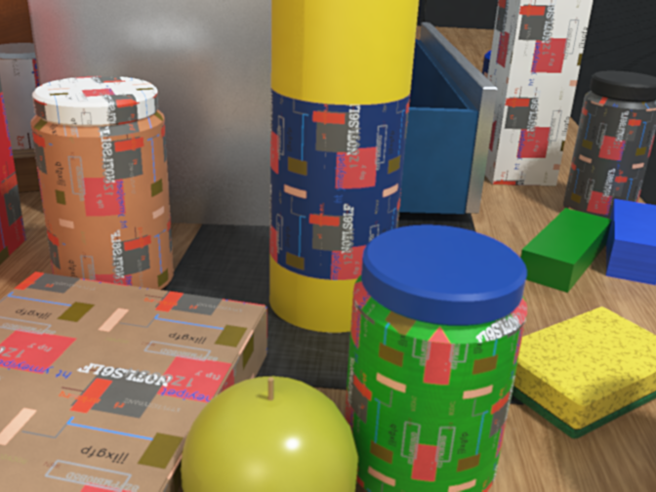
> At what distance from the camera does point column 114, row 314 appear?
~0.410 m.
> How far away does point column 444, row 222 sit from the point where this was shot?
~0.646 m.
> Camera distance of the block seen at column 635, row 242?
~0.544 m.
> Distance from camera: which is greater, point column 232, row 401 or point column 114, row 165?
Point column 114, row 165.
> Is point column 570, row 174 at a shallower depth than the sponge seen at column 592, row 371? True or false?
False.
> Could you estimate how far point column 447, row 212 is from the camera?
~0.638 m.
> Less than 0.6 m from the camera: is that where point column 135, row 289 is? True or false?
True.
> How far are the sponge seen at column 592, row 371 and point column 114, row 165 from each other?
~0.312 m.
